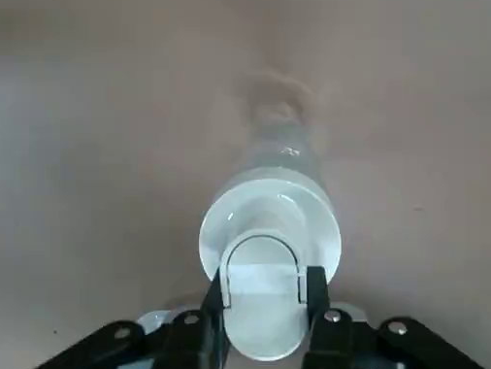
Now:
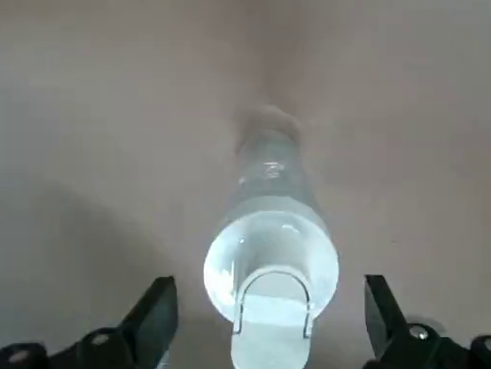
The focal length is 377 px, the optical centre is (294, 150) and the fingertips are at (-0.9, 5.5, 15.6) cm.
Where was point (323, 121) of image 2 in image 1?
[329, 90]
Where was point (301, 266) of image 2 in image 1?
[290, 234]
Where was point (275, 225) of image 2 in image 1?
[266, 194]
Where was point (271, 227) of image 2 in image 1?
[261, 196]
